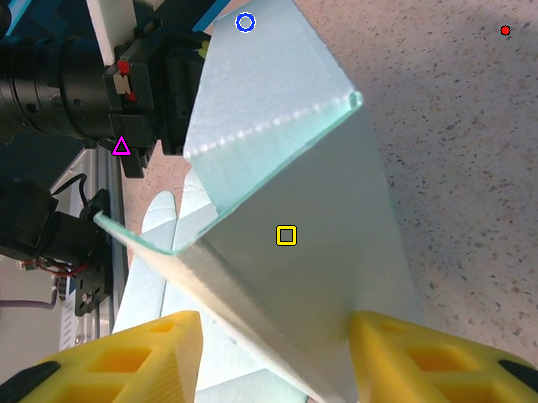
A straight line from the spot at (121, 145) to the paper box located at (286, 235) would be 142 millimetres long.
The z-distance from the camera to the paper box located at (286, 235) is 67 millimetres.
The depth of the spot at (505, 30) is 229 millimetres.
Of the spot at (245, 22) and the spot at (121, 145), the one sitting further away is the spot at (121, 145).
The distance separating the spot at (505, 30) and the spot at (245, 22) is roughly 202 millimetres.
